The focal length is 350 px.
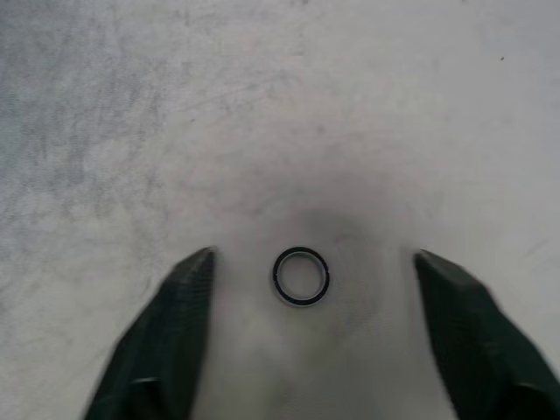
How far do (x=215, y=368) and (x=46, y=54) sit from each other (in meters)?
0.13

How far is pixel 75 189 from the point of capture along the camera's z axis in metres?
0.11

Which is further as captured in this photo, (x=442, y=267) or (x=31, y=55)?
(x=31, y=55)

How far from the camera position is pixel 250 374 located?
0.10 m

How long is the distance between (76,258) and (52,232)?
12 millimetres

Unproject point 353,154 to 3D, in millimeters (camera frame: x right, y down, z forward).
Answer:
(27, -20, 122)

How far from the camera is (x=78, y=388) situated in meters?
0.10

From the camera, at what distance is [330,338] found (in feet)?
0.33

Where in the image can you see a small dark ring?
(299, 276)

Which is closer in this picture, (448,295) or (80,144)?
(448,295)

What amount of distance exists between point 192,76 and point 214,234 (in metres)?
0.06

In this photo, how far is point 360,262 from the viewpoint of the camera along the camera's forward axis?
4.38 inches

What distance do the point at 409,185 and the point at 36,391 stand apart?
130 mm

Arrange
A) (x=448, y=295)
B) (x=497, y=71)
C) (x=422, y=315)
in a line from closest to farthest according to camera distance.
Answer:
(x=448, y=295)
(x=422, y=315)
(x=497, y=71)

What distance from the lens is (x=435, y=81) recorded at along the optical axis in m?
0.14

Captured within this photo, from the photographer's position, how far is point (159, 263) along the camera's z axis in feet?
0.35

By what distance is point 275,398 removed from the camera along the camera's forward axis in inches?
3.72

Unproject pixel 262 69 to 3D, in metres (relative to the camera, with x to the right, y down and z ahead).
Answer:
(-0.006, -0.054, 0.131)
